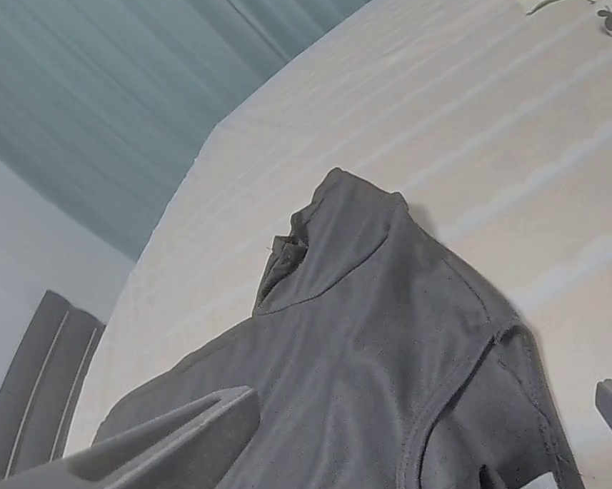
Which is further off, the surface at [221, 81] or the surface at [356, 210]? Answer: The surface at [221, 81]
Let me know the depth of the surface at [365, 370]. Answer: Around 21 centimeters
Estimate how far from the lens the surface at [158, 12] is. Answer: Around 141 centimeters
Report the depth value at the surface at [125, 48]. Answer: Around 153 centimeters
